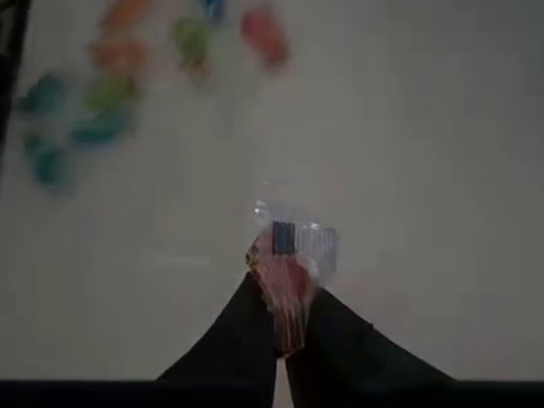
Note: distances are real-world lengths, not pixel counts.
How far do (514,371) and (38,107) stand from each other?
38.5cm

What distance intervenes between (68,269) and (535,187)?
311 millimetres

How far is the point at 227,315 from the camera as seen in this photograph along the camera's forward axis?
0.08 metres

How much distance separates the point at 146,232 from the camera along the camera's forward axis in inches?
12.11

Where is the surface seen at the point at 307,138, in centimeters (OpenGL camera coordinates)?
(2.4, 4.5, -31.1)

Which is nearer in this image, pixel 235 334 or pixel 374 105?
pixel 235 334

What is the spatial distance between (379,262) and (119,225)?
0.18 m

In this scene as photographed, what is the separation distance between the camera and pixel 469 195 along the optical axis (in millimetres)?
282

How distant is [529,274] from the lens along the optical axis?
0.26m

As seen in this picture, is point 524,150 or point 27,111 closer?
point 524,150

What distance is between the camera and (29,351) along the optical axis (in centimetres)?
29.3

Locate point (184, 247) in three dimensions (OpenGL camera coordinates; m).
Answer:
(-0.060, -0.030, -0.300)

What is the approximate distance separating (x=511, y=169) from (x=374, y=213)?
3.41 inches

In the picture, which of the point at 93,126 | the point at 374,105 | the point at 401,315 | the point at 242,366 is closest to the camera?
the point at 242,366

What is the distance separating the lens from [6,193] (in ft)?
1.10

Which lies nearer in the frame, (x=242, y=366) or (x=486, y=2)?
(x=242, y=366)

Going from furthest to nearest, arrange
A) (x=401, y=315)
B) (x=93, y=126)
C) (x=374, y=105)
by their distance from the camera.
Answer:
1. (x=93, y=126)
2. (x=374, y=105)
3. (x=401, y=315)

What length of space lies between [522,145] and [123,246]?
0.27 meters

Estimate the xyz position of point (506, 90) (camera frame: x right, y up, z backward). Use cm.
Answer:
(15.1, 7.3, -30.0)

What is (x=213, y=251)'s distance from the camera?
296 millimetres

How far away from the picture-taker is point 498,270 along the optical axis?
0.873ft

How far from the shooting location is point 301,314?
0.270 feet

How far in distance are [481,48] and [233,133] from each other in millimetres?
177
